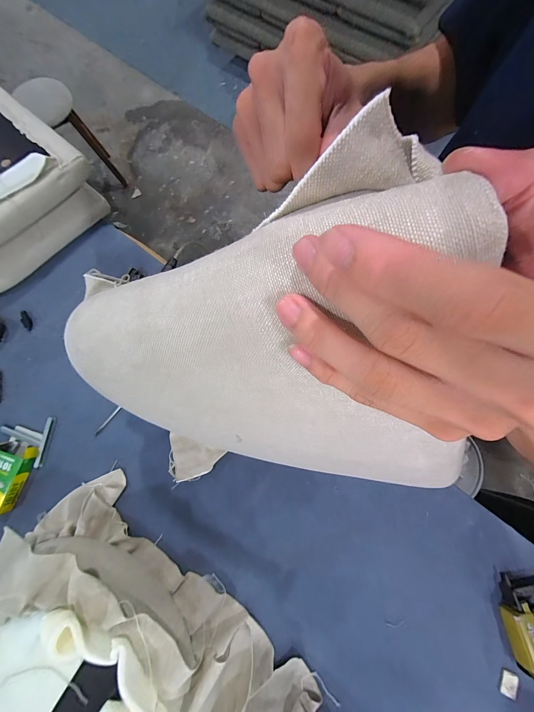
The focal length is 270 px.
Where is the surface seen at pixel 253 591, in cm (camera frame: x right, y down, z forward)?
(-2.5, 44.2, 51.4)

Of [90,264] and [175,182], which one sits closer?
[90,264]

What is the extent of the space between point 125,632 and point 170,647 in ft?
0.21

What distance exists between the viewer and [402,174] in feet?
0.39

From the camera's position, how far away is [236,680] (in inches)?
16.43

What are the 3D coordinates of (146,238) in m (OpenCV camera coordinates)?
(-0.671, -0.658, 1.538)

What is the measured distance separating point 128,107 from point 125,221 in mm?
879

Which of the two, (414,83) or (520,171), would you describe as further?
(414,83)

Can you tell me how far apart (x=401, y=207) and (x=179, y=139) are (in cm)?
215.2

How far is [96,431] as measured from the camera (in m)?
0.59

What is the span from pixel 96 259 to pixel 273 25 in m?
1.73

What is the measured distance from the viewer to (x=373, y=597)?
52.8 cm

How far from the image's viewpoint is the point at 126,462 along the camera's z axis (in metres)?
0.58

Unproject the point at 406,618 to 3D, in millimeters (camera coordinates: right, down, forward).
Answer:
(263, 494, 515)

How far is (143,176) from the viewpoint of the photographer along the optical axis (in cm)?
166.1

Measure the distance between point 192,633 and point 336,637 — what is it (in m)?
0.26

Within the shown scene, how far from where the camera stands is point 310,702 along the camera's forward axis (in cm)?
47.0

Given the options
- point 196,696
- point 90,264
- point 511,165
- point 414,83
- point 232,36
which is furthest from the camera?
point 232,36

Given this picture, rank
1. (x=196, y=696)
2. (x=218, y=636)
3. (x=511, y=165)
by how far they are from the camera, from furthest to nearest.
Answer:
(x=218, y=636), (x=196, y=696), (x=511, y=165)

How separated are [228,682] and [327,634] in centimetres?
19.3

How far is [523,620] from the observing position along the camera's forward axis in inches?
18.93

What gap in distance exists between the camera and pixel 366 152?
114 millimetres
